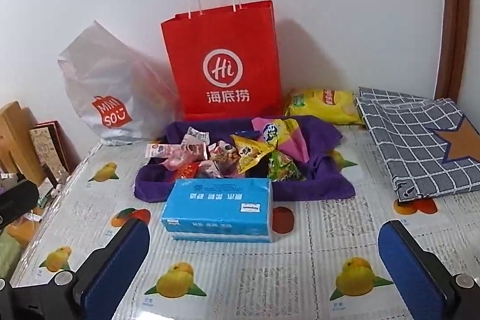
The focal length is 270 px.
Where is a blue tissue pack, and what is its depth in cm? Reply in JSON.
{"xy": [219, 207], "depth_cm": 36.3}
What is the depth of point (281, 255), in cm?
35.7
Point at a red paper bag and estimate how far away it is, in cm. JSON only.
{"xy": [224, 59], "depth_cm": 52.5}
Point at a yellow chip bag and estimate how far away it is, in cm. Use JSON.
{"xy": [323, 106], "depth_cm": 60.0}
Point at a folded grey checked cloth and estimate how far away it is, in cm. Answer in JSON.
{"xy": [432, 143], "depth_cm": 48.5}
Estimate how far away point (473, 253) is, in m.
0.29
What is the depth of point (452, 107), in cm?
54.7
